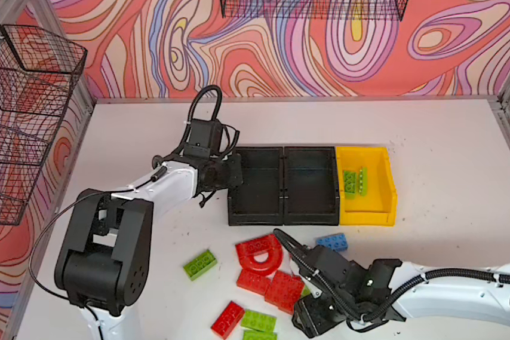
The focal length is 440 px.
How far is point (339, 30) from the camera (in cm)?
113.0
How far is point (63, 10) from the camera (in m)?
1.05
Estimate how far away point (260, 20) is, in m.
1.10
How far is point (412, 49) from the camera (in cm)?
117.5
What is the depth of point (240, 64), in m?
1.19
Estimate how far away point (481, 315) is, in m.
0.52
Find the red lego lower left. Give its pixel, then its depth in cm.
(232, 313), 83.7 cm
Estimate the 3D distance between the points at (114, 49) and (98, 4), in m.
0.13
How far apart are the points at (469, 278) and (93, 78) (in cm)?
107.4
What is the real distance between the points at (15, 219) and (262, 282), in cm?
45.6
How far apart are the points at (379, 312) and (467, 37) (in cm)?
81.9
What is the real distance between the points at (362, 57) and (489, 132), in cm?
40.6
